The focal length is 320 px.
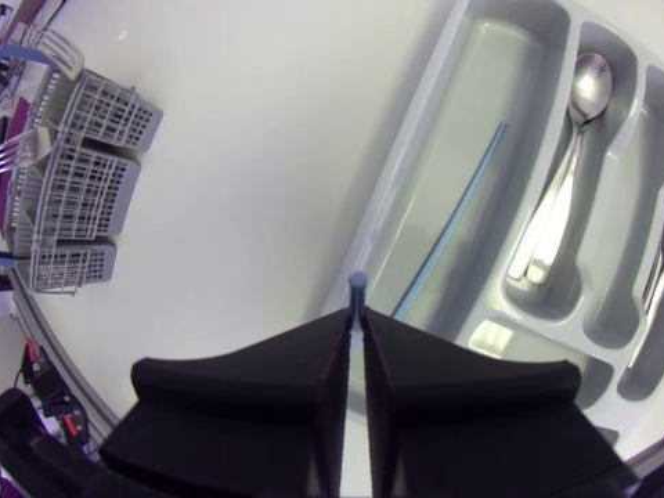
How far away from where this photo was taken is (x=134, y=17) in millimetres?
316

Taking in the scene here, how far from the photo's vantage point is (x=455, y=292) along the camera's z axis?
202mm

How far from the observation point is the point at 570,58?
134mm

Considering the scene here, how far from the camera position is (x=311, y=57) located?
240 millimetres

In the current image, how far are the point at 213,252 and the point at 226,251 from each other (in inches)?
0.55

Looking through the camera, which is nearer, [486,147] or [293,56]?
[486,147]

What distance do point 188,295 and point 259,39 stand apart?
10.12 inches

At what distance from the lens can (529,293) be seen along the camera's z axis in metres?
0.192

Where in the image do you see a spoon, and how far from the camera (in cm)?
[578,103], 16.9 cm

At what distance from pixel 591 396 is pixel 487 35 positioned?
0.999ft

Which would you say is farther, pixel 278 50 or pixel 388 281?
pixel 278 50

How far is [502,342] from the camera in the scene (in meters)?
0.198

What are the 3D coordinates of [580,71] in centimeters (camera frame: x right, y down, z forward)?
(19.0, -13.8, 15.7)

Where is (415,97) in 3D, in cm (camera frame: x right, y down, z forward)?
(4.9, -9.0, 16.7)

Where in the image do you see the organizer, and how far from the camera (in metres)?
(476, 33), 0.198 metres

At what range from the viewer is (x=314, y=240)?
0.243 m

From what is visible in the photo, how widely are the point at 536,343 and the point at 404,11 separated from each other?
0.300m

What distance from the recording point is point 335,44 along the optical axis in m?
0.234
